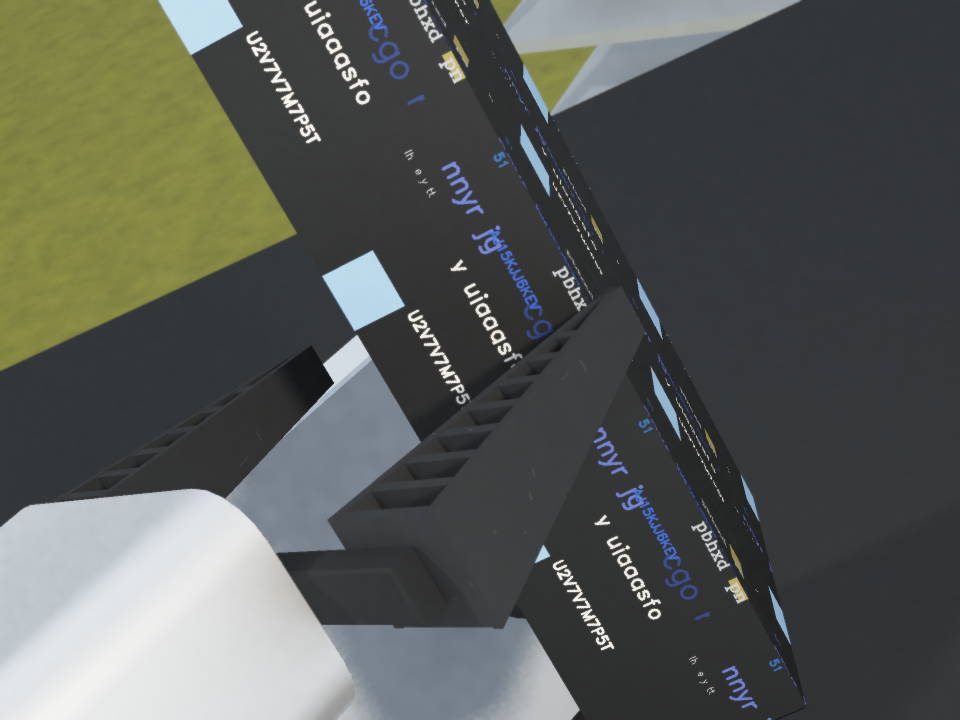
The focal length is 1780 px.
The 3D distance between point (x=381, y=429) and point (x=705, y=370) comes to twenty-seven centimetres.
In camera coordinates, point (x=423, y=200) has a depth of thirty centimetres.
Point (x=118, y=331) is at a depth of ninety-five centimetres.
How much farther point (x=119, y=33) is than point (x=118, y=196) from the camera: eighty-one centimetres.
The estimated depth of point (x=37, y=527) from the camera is twenty-nine centimetres.
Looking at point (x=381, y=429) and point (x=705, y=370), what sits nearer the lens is point (x=381, y=429).
